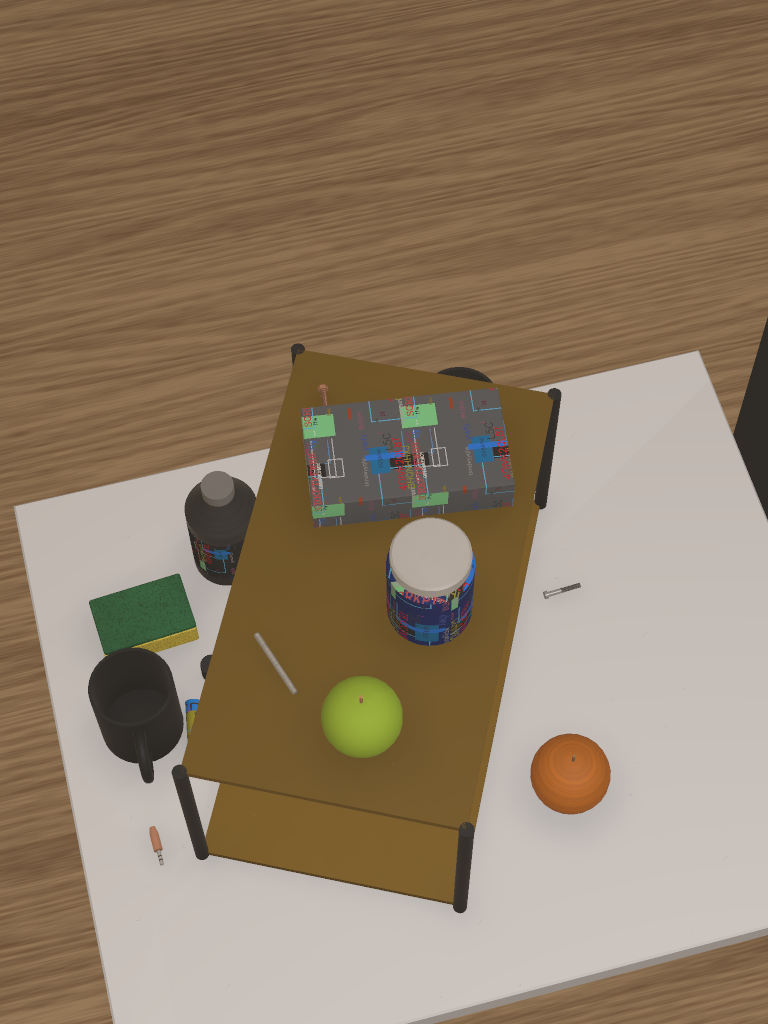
Input: Distance from camera to the plug at (156, 843): does it exceed 1.4 meters? Reply YES or NO.
Output: YES
Input: Measure how much further back the surface at (232, 449) is relative to the sponge at (145, 617). Measure in metres. No need to be exact. Leave out the unit.
Output: 1.0
Input: Find the distance between the mug at (133, 699) and the camera. Measure in metres. No need to be exact. Leave out the unit.
Output: 1.8
Input: So how far away from us is the surface at (523, 225) in this picture? Measure in metres. No need to be exact. Leave out the unit.
Output: 3.0
Input: How much distance separates the camera from the box at (407, 457)? Measure in metres. No need to be exact. Leave out the unit.
Output: 1.6
Input: How far is the box at (407, 457) to the mug at (133, 699)? Measure in metres. No need to be exact. Leave out the unit.
Output: 0.4
Input: distance from the plug at (156, 843) to the sponge at (145, 617)? Measure in metres. No need to be exact. Leave out the unit.
Output: 0.2
